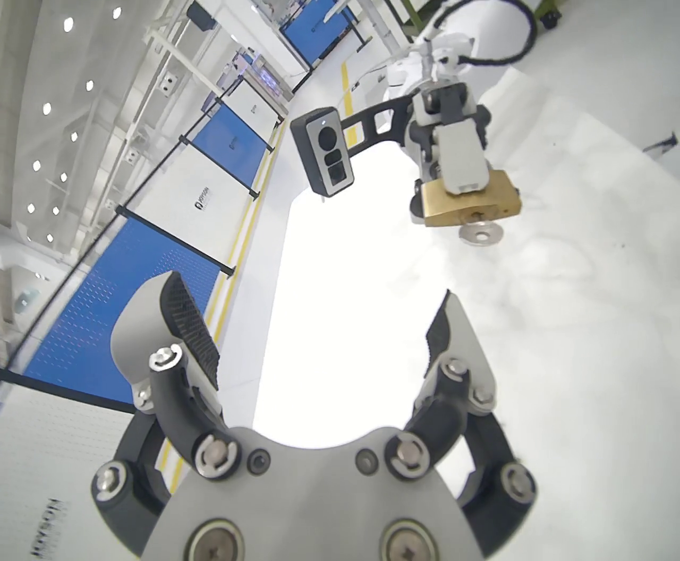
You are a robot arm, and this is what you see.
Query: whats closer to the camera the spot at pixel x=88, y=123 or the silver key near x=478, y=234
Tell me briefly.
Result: Closer: the silver key near x=478, y=234
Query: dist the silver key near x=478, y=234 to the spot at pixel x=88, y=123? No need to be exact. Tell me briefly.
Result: Roughly 611 cm.
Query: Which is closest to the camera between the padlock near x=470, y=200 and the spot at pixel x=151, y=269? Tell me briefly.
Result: The padlock near x=470, y=200 is nearer the lens.
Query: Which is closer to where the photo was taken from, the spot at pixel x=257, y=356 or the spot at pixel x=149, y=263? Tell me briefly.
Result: The nearer one is the spot at pixel x=257, y=356.
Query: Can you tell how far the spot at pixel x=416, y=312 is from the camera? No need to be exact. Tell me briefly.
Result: Its depth is about 32 cm.
